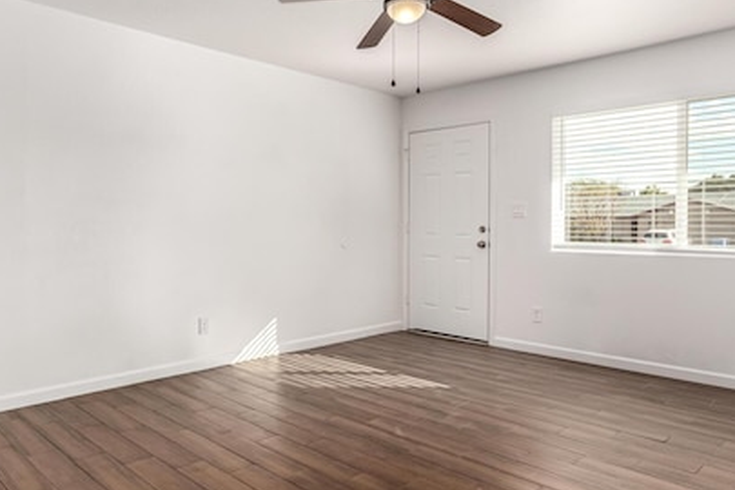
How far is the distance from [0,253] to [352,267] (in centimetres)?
334

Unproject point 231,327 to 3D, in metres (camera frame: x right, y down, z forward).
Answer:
(-1.18, 0.71, 4.78)

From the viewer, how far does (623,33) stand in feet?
14.4

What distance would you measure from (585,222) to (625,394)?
1.62m

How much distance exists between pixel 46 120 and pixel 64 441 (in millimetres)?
2063

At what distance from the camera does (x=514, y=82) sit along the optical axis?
5515 millimetres

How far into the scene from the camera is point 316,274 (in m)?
5.54

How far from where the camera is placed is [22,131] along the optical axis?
3466mm

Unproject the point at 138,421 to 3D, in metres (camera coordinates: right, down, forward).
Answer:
(-1.40, 1.08, 3.35)

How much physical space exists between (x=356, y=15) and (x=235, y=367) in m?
2.93

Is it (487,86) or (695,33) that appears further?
(487,86)

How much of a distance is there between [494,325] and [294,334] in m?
1.97

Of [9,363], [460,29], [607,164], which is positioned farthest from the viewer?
[607,164]

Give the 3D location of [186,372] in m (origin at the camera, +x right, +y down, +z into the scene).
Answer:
(-1.46, 1.02, 4.42)

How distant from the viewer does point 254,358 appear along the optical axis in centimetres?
499

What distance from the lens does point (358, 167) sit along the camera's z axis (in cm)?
594

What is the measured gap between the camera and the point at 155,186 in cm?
419

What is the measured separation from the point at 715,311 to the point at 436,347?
2.29m

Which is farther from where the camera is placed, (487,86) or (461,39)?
(487,86)

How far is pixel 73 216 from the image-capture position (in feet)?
12.3

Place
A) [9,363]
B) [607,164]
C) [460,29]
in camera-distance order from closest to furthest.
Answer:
[9,363] → [460,29] → [607,164]

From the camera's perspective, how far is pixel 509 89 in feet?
18.2

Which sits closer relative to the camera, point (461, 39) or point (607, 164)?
point (461, 39)
